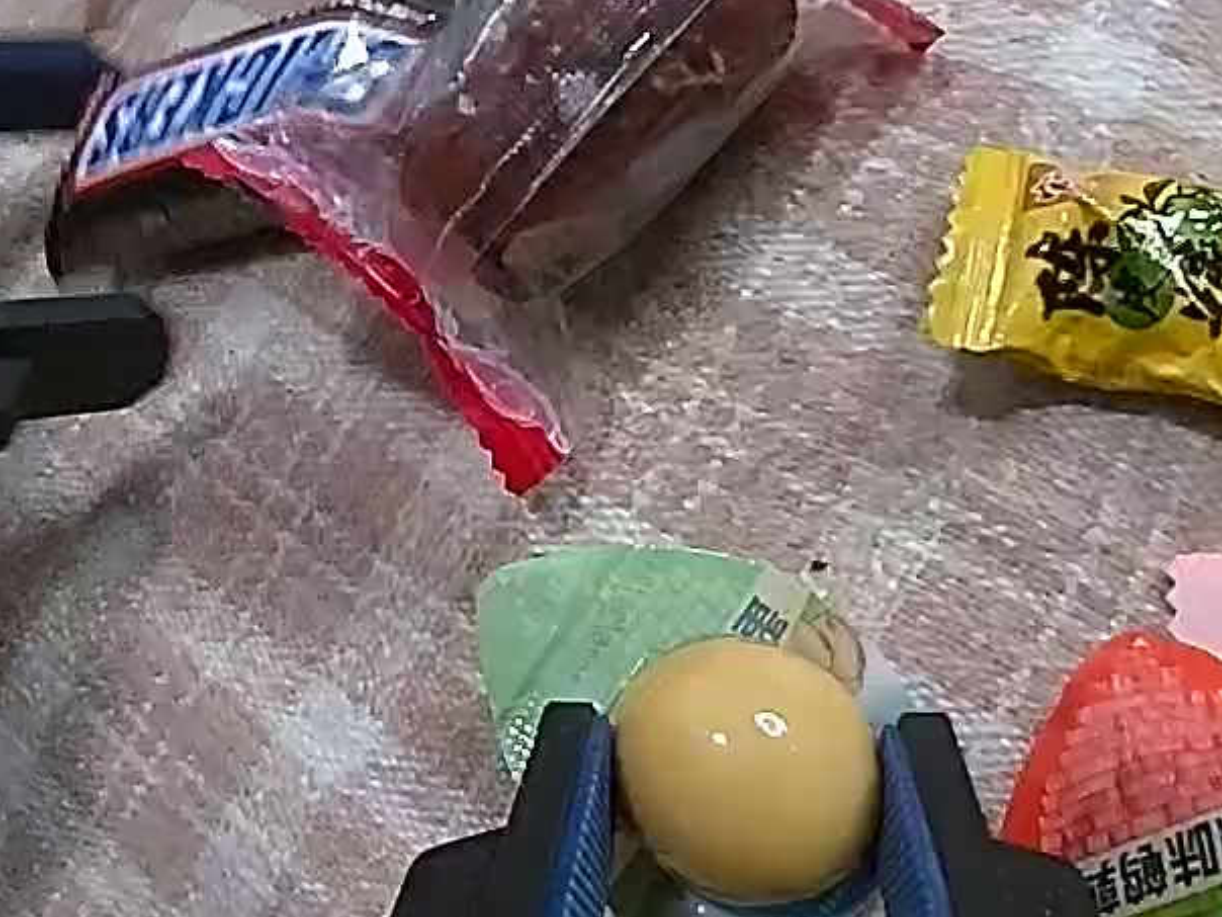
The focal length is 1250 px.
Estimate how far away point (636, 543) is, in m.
0.143
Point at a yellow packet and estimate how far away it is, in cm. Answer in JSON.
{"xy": [1077, 270], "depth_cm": 12.4}
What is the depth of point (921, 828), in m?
0.099
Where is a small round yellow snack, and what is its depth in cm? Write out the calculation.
Pixel: (739, 745)
Opposite edges: (745, 640), (745, 903)
Size in the image = 903 - 640 = 263 px
Actual size ≈ 2.5 cm
Distance = focal length · actual size / size in the image = 1250 · 2.5 / 263 = 11.9 cm
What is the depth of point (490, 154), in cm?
13.5
